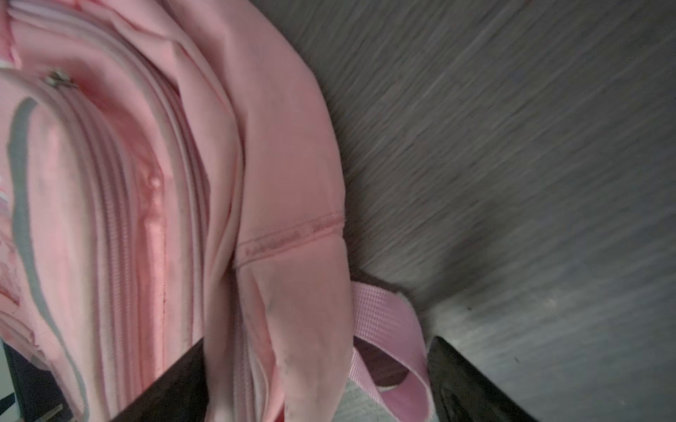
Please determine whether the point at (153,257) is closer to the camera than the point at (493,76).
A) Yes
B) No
B
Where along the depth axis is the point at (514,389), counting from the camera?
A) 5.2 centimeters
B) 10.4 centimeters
B
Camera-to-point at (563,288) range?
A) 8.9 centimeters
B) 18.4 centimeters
A
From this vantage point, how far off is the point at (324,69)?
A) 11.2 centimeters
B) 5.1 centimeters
A
